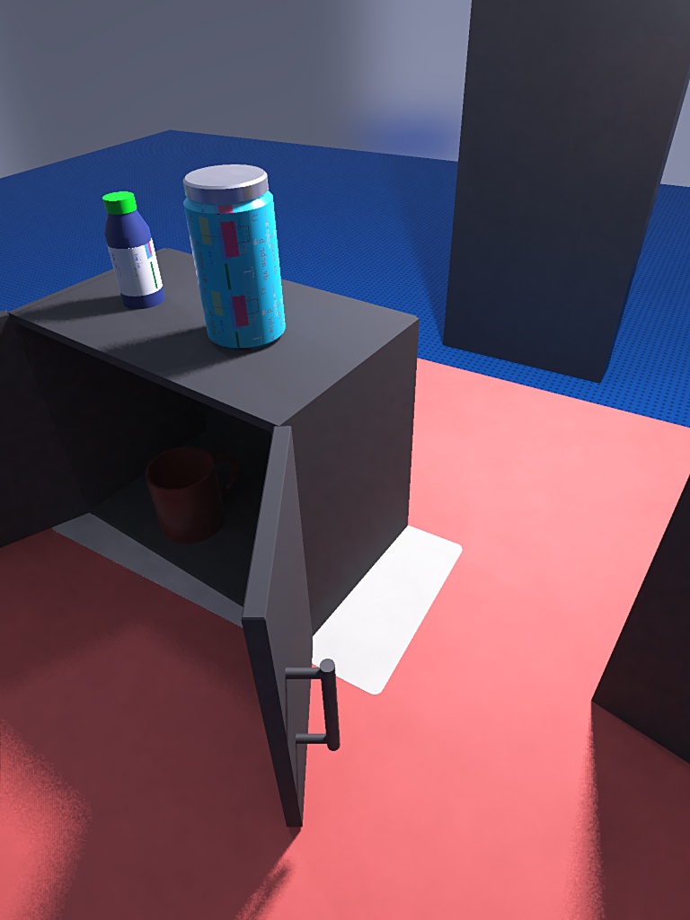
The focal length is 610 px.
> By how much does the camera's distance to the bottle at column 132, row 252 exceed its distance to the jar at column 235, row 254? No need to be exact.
~10 centimetres
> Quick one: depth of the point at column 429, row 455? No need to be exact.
~94 centimetres
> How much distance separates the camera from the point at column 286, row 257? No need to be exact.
~334 centimetres
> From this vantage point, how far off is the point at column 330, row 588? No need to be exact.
~68 centimetres
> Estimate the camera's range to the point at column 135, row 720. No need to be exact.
~62 centimetres
